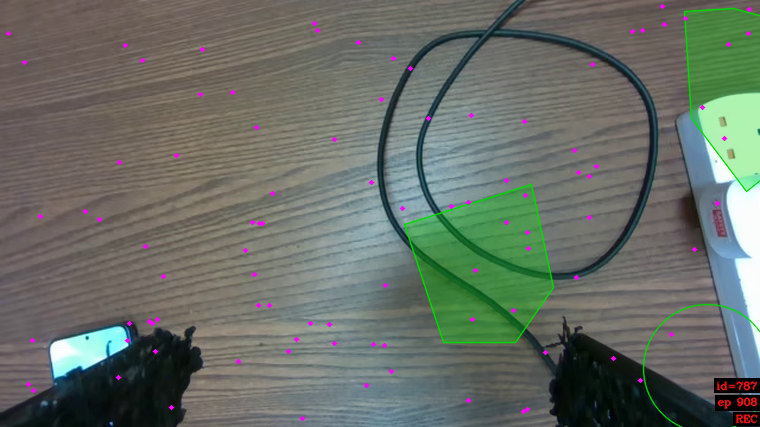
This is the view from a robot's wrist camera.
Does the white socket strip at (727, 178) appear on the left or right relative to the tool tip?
Right

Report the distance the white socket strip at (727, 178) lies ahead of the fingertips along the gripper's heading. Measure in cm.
About 16.4 centimeters

